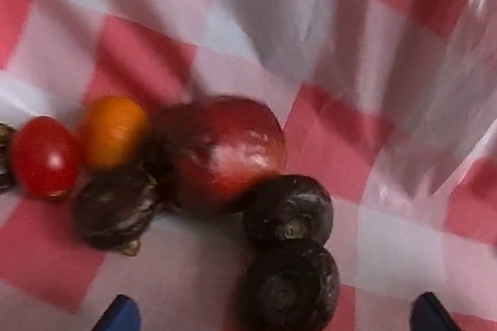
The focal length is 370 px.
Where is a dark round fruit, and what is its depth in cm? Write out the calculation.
Pixel: (289, 288)
Edges: (243, 282), (337, 298)
Size in the image = sqrt((337 - 243)^2 + (298 - 282)^2) = 95 px
Real size ≈ 3.8 cm
Distance = focal length * real size / size in the image = 370 * 3.8 / 95 = 14.8 cm
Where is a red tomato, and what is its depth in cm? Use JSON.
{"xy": [44, 155], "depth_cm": 14.5}
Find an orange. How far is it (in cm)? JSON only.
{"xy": [112, 133], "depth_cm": 16.2}
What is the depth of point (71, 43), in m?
0.177
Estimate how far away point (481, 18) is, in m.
0.141
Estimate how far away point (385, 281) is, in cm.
18.2
